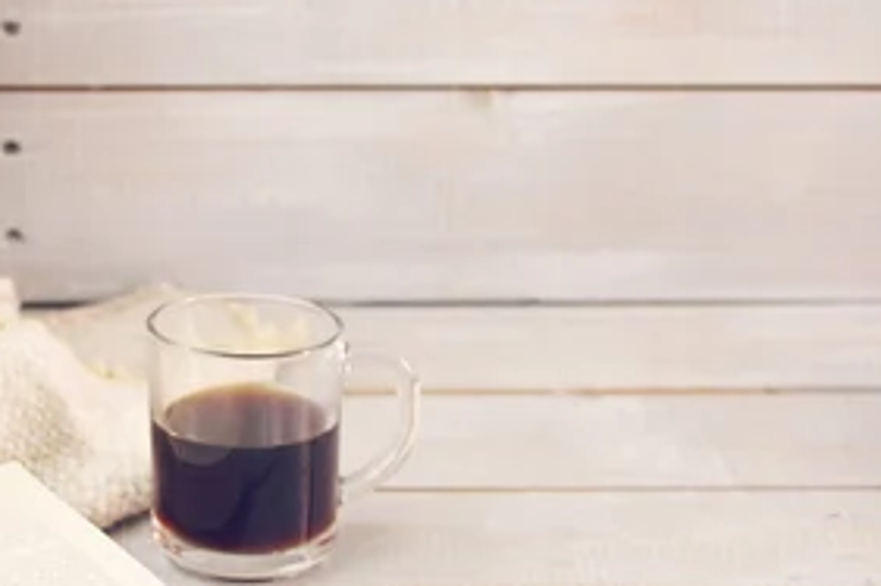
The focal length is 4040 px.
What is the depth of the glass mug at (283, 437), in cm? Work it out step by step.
Opposite edges: (264, 294), (264, 580)
True size ≈ 11.0 cm
Size in pixels = 580 - 294 = 286 px
Distance from the camera = focal length * true size / size in pixels = 4040 * 11.0 / 286 = 155.4 cm
